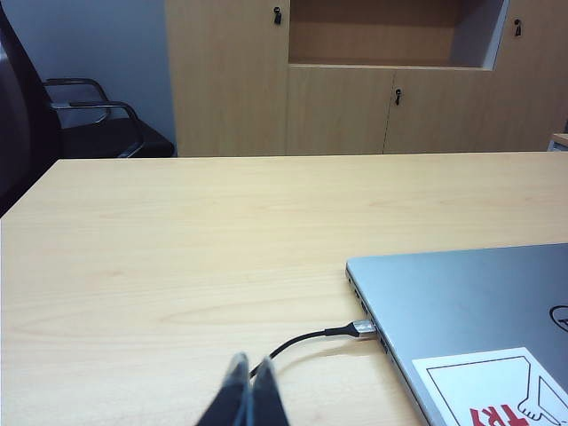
### Could you work out the full three-part move from my fingertips to the sticker located at <498, 388>?
0.144 meters to the right, 0.150 meters down, 0.114 meters forward

